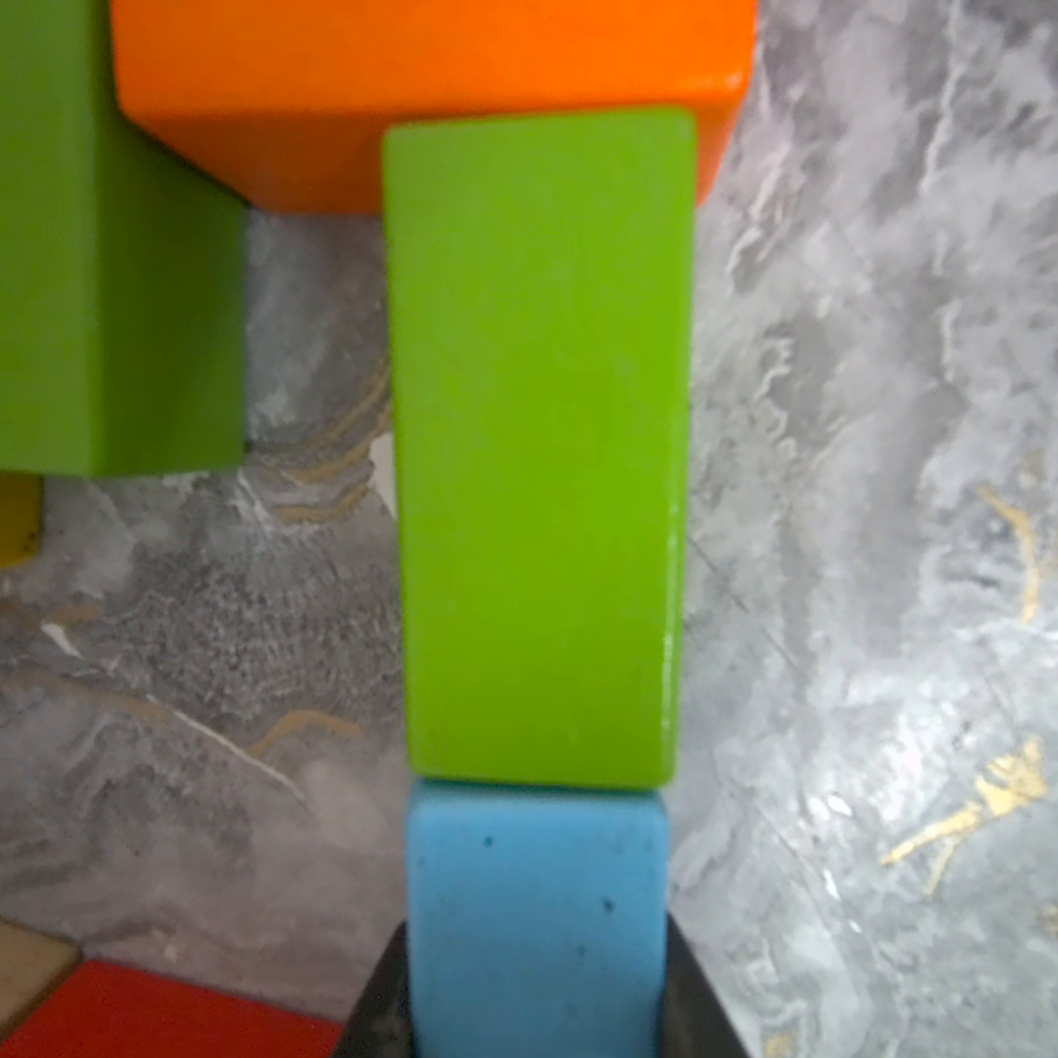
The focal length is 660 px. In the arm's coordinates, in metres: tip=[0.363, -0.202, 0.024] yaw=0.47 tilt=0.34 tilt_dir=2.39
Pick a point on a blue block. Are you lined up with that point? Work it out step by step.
Blue block: at (530, 885)
Going straight down, the gripper lands at: (534, 940)
Error right in the picture ≈ 0.002 m
Error up in the picture ≈ 0.021 m
Picture right, in the arm's axes = (cos(yaw), sin(yaw)) = (cos(0.47), sin(0.47)) = (0.892, 0.453)
Picture up, in the arm's axes = (-sin(yaw), cos(yaw)) = (-0.453, 0.892)
Move = error right × picture right + error up × picture up = 0.002 × (0.892, 0.453) + 0.021 × (-0.453, 0.892) = (-0.008, 0.020) m
Goal = tip + move = (0.363, -0.202) + (-0.008, 0.020) = (0.355, -0.182) m
Distance to move = √((-0.008)² + 0.020²) = 0.022 m
Lined up (within 0.02 m)? 0.022 ≥ 0.02, so no
